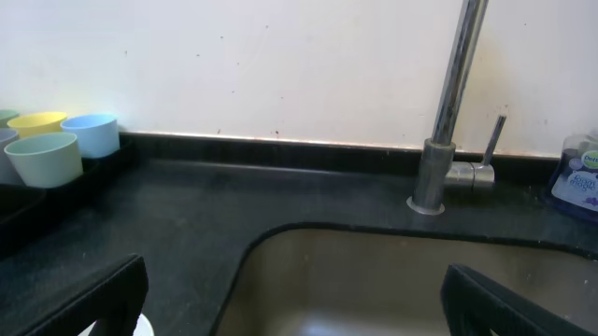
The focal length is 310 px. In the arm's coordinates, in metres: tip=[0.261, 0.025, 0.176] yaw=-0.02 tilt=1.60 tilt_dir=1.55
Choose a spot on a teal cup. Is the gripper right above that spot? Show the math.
Teal cup: at (44, 155)
Going straight down, the gripper lands: below the image
Offset right in the image ~ -0.307 m
Offset up in the image ~ 0.252 m
Image right, in the arm's axes = (cos(yaw), sin(yaw)) = (cos(-0.02), sin(-0.02)) = (1.000, -0.020)
Image up, in the arm's axes = (-sin(yaw), cos(yaw)) = (0.020, 1.000)
Move = offset right * image right + offset up * image up = -0.307 * (1.000, -0.020) + 0.252 * (0.020, 1.000) = (-0.302, 0.258) m
New position = tip + move = (0.261, 0.025) + (-0.302, 0.258) = (-0.041, 0.283) m
Length of the move = sqrt((-0.302)**2 + 0.258**2) = 0.397 m
Lined up (within 0.02 m)? 0.397 >= 0.02, so no
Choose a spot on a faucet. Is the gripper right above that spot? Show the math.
Faucet: at (443, 173)
Going straight down, the gripper lands: below the image
Offset right in the image ~ 0.181 m
Offset up in the image ~ 0.272 m
Image right, in the arm's axes = (cos(yaw), sin(yaw)) = (cos(-0.02), sin(-0.02)) = (1.000, -0.020)
Image up, in the arm's axes = (-sin(yaw), cos(yaw)) = (0.020, 1.000)
Move = offset right * image right + offset up * image up = 0.181 * (1.000, -0.020) + 0.272 * (0.020, 1.000) = (0.186, 0.268) m
New position = tip + move = (0.261, 0.025) + (0.186, 0.268) = (0.447, 0.293) m
Length of the move = sqrt(0.186**2 + 0.268**2) = 0.326 m
Lined up (within 0.02 m)? 0.326 >= 0.02, so no
